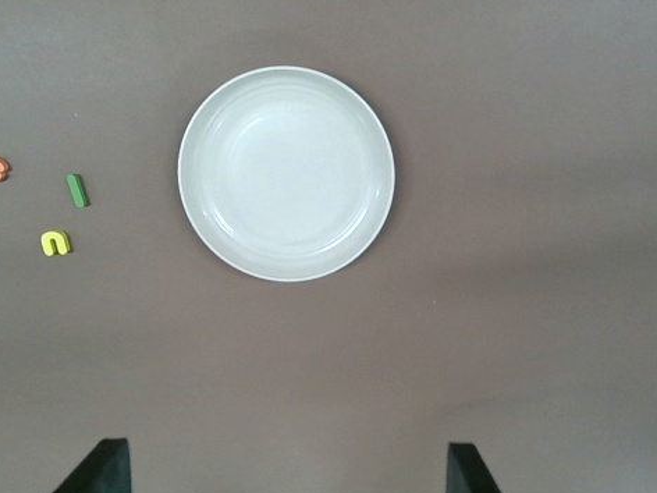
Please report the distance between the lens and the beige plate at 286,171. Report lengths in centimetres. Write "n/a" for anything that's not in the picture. Approximately 51.5 cm
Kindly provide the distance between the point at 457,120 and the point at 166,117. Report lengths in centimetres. Approximately 27.1 cm
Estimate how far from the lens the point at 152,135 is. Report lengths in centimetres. Approximately 51.0 cm
